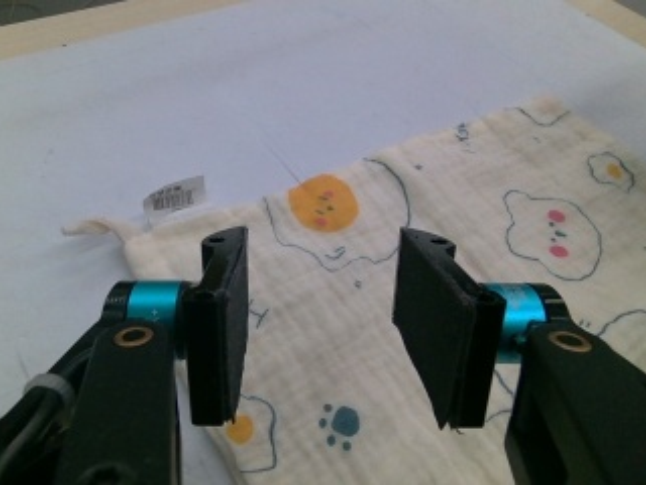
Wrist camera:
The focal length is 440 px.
**From the camera's point of view, which is nearer: the surface at 610,197 or the surface at 156,322?**
The surface at 156,322.

**Need to know how much deeper the surface at 600,71 is than the surface at 461,318. No need to be exact.**
270 mm.

**How far back from the lens is the surface at 473,376? No need to be exact.**
77 mm.

**What depth does the camera see the surface at 114,114 at? No need to be exact.**
236 mm.

**Estimate the camera's range to the surface at 644,296. No need to be exact.**
227 mm.

